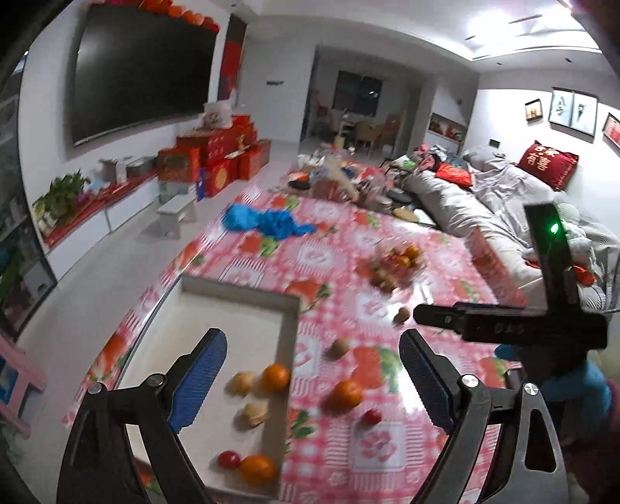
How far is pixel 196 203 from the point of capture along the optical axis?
1799 mm

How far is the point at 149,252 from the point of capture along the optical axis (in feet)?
4.031

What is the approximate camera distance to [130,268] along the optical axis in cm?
108.9

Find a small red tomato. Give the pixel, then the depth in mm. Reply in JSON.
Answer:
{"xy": [229, 459], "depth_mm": 175}

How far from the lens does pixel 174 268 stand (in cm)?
38.1

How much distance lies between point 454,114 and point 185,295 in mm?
5155

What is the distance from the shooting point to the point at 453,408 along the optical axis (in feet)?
0.204

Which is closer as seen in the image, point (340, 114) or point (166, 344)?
point (166, 344)

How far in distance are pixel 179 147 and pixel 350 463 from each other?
2.271 meters

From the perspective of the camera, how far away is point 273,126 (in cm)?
399.6

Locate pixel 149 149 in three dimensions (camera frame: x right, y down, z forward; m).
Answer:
(-1.505, -1.072, 1.641)

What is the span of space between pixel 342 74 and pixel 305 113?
1384 millimetres

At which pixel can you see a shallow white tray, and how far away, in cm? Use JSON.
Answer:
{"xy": [217, 322], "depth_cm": 33.9}

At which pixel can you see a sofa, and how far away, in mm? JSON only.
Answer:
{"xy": [484, 201], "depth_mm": 1797}

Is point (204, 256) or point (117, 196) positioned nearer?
point (204, 256)

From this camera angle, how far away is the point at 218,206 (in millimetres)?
1836

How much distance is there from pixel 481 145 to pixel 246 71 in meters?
4.184

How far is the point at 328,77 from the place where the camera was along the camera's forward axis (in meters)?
3.914

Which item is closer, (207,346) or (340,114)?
(207,346)

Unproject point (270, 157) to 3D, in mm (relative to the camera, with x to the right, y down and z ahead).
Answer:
(-612, -1594, 3236)
